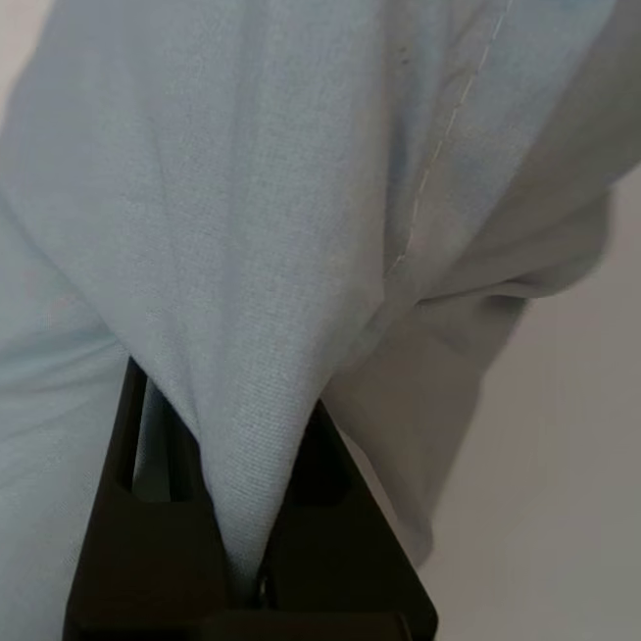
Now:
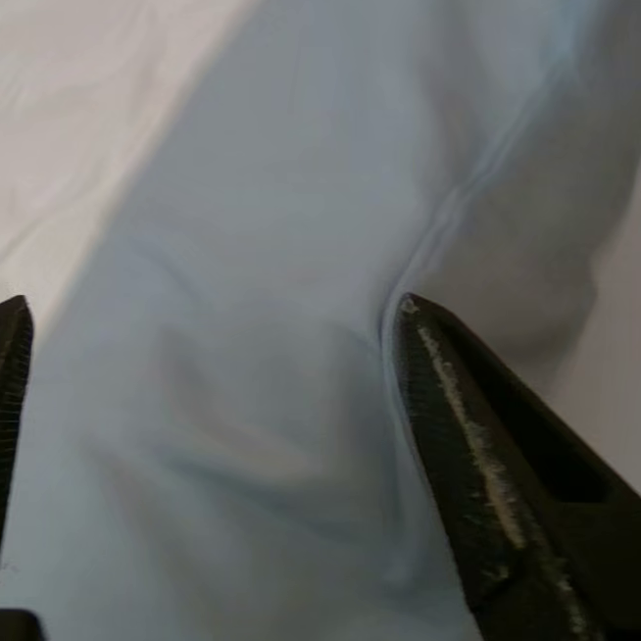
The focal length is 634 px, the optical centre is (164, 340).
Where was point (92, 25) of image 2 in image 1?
[24, 16]
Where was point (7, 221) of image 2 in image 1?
out of view
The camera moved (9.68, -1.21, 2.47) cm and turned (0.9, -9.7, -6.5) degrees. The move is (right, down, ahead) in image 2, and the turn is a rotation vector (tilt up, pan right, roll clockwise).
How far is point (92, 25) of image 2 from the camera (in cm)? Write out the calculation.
In image 1: (24, 16)
Lens distortion: small
Corrected for the turn = (24, 16) rotated by (-0.9, 9.7, 6.5) degrees = (170, 27)
Shift in x = 170 - 92 = 78 px
Pixels from centre = 170 - 164 = 6 px
Depth = (focal length * move right - pixels from centre * move ahead) / shift = (634 * 9.68 - 6 * 2.47) / 78 = (6137.12 - 14.82) / 78 = 6122.3 / 78 = 78.5 cm
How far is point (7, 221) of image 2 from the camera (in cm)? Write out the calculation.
In image 1: out of view, so can't triangulate
Depth ~ 66.4 cm
